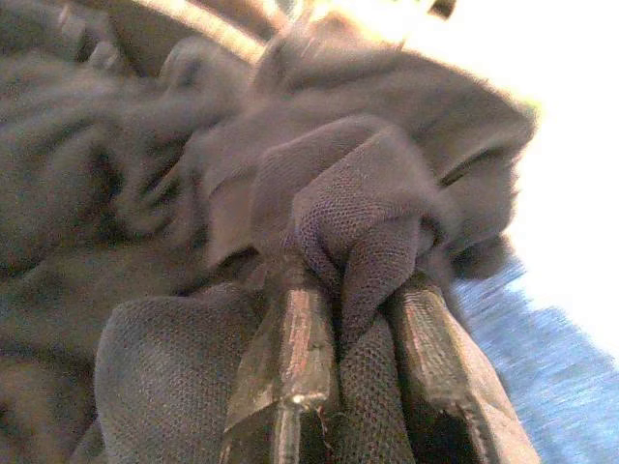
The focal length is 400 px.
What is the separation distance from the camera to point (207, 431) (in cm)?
7.1

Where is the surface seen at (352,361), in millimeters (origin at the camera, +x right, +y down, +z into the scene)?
(7, 21, 64)

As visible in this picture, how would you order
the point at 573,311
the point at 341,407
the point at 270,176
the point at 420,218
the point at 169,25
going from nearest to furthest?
the point at 341,407
the point at 420,218
the point at 270,176
the point at 169,25
the point at 573,311

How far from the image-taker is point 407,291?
7.1 cm

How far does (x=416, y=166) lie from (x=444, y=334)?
0.131 ft

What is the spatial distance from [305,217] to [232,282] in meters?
0.027

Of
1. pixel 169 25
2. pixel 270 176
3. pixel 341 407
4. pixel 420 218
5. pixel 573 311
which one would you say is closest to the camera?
pixel 341 407

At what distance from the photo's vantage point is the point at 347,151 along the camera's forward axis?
9.8 centimetres

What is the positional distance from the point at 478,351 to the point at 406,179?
36 mm

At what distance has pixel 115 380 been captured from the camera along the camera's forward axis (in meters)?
0.081

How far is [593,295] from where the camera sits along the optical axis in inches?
8.88

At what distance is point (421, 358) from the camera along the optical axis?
0.060m

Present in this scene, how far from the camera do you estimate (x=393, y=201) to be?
0.078 m

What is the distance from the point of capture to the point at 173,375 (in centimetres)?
7.8

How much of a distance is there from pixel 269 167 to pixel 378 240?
1.60 inches

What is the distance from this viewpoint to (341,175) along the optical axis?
8.4 cm

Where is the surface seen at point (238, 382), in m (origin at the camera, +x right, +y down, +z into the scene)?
(-0.012, 0.025, 0.066)

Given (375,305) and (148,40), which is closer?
(375,305)

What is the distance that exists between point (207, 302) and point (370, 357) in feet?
0.141

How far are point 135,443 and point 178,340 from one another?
2.0 cm

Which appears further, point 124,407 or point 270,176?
point 270,176

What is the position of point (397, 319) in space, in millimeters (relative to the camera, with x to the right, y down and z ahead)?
(15, 15, 68)
